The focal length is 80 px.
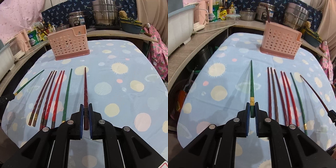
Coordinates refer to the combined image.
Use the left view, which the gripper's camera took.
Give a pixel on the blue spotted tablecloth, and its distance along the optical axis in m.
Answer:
[131,103], 0.168 m

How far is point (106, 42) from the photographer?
456 millimetres

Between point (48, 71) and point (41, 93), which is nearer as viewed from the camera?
point (41, 93)

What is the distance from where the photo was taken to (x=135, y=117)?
14.2cm

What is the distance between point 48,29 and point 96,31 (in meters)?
0.73

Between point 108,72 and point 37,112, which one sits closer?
point 37,112

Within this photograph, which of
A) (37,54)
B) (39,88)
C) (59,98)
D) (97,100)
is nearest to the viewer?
(97,100)

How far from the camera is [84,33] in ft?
1.14

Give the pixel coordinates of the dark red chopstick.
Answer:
(85,87)

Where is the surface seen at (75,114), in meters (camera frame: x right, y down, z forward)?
(-0.010, 0.035, 0.086)

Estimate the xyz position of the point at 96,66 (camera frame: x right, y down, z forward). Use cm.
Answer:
(4.5, -6.4, 29.2)

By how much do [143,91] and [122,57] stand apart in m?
0.19

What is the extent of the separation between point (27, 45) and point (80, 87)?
810 millimetres

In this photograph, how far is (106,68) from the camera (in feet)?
0.90

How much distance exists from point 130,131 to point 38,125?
220mm

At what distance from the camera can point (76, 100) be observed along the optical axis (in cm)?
20.9

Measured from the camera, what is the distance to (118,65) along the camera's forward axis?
0.27 m

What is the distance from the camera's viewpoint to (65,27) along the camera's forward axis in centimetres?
74.5

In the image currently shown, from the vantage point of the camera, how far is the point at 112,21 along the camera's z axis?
0.60m
